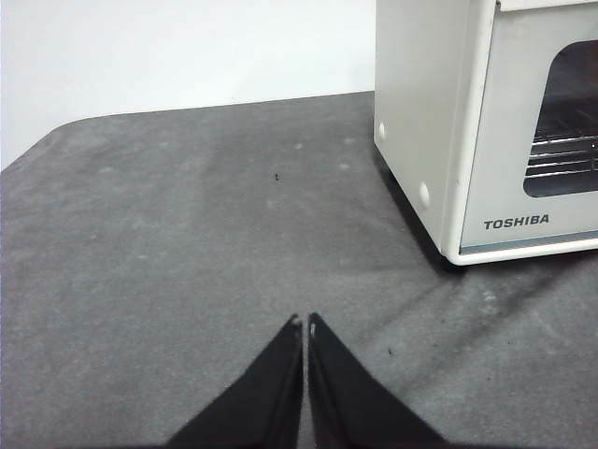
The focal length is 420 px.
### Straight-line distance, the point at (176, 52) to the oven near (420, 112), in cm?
approx. 47.3 cm

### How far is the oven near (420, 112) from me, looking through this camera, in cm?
approx. 28.6 cm

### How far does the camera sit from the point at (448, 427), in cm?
approx. 21.2 cm

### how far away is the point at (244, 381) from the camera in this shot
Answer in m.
approx. 0.083 m

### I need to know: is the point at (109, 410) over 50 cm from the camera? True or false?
false

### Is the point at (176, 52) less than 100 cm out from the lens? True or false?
true

